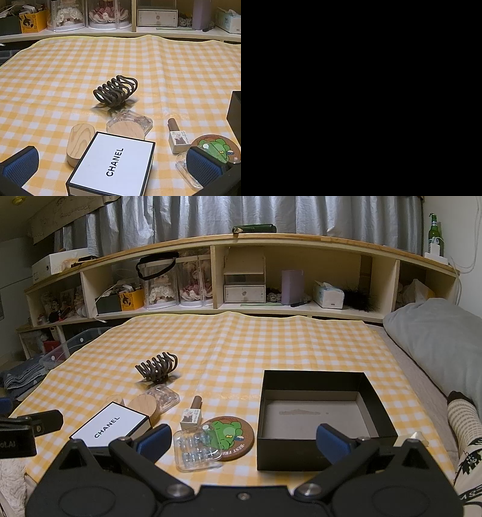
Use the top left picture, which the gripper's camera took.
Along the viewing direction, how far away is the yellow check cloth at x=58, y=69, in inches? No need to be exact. 25 inches
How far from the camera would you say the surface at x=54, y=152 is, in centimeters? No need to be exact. 38 centimeters
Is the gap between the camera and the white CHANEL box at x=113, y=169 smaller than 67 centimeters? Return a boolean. true
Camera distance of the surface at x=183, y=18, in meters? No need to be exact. 0.93 meters
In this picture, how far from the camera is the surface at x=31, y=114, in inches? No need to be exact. 18 inches
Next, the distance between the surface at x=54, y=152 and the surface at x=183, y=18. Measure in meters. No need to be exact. 0.81 meters
